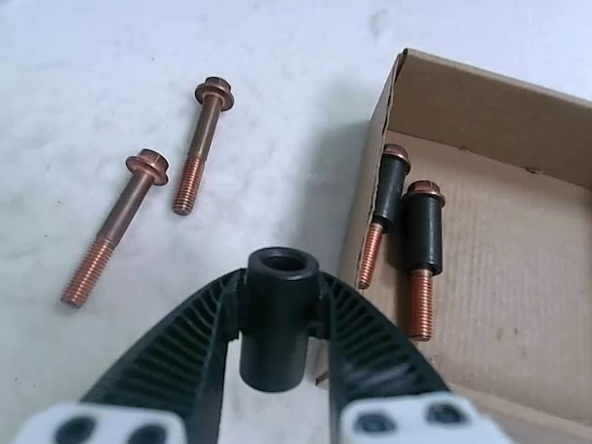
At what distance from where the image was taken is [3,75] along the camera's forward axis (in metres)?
0.233

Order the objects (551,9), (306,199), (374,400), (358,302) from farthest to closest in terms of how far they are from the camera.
(551,9) > (306,199) > (358,302) > (374,400)

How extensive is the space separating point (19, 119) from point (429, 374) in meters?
0.229

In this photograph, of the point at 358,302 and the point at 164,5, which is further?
the point at 164,5

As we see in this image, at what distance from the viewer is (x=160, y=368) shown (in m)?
0.090

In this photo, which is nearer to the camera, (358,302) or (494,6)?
(358,302)

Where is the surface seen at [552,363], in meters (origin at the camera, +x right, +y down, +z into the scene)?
(0.117, 0.064, 0.201)

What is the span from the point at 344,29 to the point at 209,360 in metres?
0.259

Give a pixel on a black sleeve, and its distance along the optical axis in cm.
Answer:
(279,325), 12.0 cm

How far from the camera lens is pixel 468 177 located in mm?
242

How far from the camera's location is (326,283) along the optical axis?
12.4 cm

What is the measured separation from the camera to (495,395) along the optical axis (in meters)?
0.190

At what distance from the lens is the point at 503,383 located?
193mm

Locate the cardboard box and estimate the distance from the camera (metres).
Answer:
[486, 100], 0.216 metres

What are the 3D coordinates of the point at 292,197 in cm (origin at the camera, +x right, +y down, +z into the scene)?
(-0.2, -1.3, 22.6)

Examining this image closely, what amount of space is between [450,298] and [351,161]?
0.289 ft

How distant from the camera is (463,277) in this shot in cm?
21.4

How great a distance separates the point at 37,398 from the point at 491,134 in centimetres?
24.1

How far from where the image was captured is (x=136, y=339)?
7.27 inches
